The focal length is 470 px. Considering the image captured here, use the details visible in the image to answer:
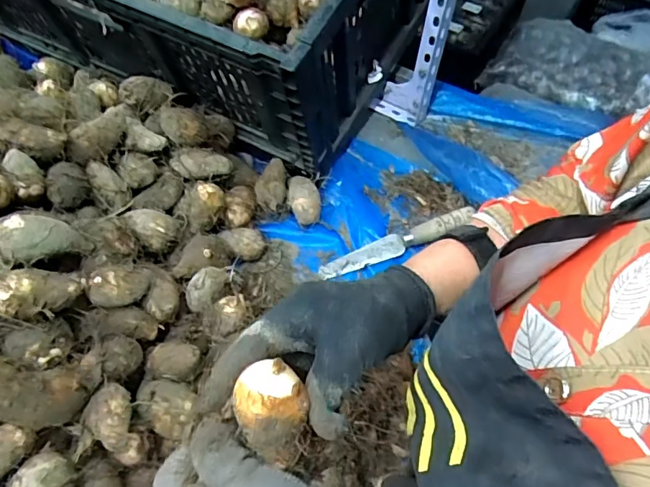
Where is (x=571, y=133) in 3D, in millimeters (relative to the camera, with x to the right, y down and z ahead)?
(344, -154, 654)

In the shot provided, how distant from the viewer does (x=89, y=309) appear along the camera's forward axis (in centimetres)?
42.7

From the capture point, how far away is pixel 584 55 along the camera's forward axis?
64.83 inches

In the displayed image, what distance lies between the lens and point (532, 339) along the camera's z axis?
9.65 inches

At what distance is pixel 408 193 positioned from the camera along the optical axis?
61.5 cm

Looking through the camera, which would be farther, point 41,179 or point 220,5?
point 220,5

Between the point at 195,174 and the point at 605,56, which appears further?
the point at 605,56

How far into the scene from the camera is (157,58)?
1.859 ft

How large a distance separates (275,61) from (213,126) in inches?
6.25

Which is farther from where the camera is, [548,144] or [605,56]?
[605,56]

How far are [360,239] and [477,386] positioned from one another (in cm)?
36.5

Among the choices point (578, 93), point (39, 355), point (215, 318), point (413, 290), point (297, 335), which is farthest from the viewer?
point (578, 93)

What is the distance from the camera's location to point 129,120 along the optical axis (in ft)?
1.808

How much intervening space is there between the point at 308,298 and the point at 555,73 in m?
1.675

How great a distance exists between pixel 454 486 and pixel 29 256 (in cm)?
37.4

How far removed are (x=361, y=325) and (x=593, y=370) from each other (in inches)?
4.78

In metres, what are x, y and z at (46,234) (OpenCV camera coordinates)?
(-0.242, -0.008, 0.408)

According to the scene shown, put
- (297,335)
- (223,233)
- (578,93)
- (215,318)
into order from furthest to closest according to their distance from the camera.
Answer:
1. (578,93)
2. (223,233)
3. (215,318)
4. (297,335)

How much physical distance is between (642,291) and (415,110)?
1.742 feet

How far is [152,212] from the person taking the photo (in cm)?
52.5

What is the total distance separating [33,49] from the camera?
0.752 meters

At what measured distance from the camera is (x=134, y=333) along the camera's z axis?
1.445 ft

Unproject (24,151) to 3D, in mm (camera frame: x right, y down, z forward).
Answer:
(-319, -97, 499)
